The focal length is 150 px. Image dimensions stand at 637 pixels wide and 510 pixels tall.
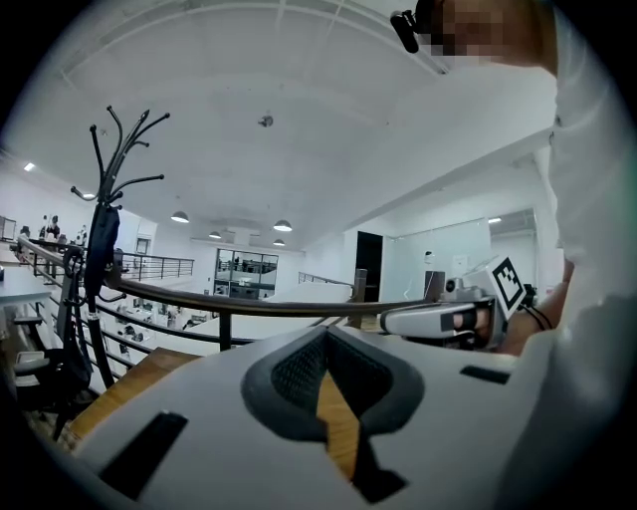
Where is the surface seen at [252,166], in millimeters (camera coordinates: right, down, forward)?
(-1723, -2187, 3187)

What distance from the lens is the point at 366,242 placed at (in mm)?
4099

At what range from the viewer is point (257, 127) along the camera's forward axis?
2127mm

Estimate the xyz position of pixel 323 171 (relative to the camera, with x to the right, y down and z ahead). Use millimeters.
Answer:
(37, -2038, 3370)

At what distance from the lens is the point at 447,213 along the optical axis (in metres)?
2.797

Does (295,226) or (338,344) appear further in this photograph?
(295,226)

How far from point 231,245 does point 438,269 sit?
24.109 ft

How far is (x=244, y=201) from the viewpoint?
15.368 feet

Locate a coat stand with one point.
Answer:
[102, 211]

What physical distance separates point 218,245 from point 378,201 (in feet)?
21.285

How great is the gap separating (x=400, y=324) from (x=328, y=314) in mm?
738

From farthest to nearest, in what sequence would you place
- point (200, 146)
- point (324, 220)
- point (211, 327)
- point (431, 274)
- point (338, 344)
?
1. point (324, 220)
2. point (200, 146)
3. point (211, 327)
4. point (431, 274)
5. point (338, 344)

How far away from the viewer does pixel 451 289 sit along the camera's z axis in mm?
179

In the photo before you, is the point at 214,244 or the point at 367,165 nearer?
the point at 367,165

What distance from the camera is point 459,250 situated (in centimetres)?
249.2

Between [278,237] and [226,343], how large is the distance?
19.968 ft

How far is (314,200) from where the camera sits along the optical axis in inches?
180.69

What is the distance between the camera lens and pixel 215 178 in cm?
353.1
